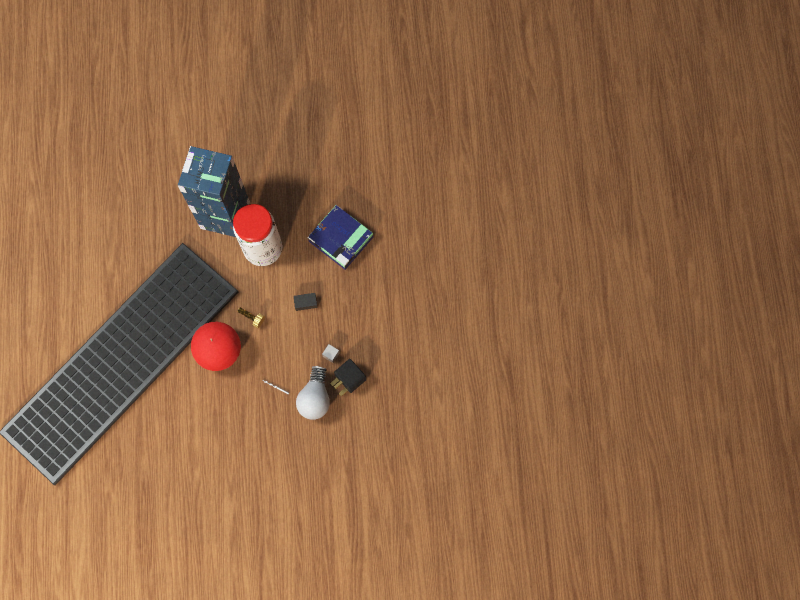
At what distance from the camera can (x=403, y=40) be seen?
2.217 metres

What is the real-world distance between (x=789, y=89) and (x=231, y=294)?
103.8 cm

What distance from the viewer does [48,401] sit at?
203.3cm

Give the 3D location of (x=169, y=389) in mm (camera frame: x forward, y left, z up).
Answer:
(2049, 382, -148)

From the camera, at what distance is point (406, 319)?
81.64 inches

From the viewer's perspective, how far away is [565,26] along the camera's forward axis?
2.218m

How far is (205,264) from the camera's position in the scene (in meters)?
2.093

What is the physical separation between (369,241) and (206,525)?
544 mm

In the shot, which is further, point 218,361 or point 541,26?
point 541,26

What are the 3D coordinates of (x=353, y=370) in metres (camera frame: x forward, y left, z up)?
(2.016, 0.076, -0.115)

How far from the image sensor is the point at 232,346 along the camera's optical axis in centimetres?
200.3

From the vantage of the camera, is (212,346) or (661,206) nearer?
(212,346)

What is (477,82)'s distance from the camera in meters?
2.191

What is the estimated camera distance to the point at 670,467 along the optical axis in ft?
6.550

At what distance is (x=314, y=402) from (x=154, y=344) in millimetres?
295

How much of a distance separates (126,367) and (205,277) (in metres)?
0.198

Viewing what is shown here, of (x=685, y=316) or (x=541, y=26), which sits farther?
(x=541, y=26)
